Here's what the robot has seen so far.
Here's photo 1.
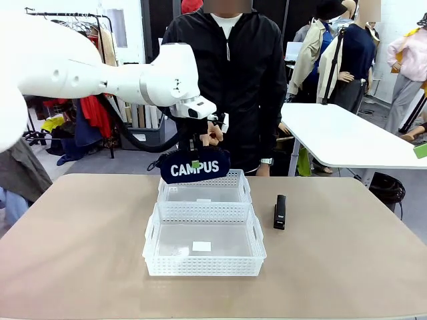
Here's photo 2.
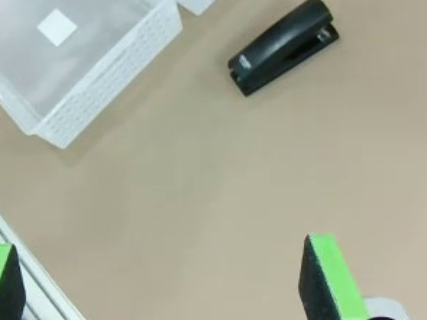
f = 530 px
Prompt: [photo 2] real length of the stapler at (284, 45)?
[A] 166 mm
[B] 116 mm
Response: [B]

